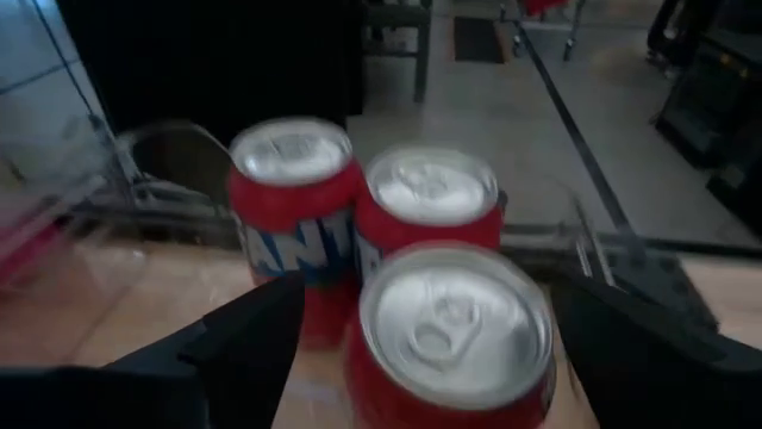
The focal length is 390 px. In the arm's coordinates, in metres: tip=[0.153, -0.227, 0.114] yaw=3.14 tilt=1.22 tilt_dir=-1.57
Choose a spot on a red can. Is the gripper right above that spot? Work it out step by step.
Red can: pixel (426, 200)
Where the gripper would land: (419, 299)
Gap right in the picture ≈ 0.007 m
Gap up in the picture ≈ 0.052 m
Picture right, in the arm's axes = (cos(yaw), sin(yaw)) = (cos(3.14), sin(3.14)) = (-1.000, 0.002)
Picture up, in the arm's axes = (-sin(yaw), cos(yaw)) = (-0.002, -1.000)
Move = gap right × picture right + gap up × picture up = 0.007 × (-1.000, 0.002) + 0.052 × (-0.002, -1.000) = (-0.007, -0.052) m
Target = tip + move = (0.153, -0.227) + (-0.007, -0.052) = (0.146, -0.279) m
Distance to move = √((-0.007)² + (-0.052)²) = 0.052 m
Lined up (within 0.02 m)? 0.052 ≥ 0.02, so no
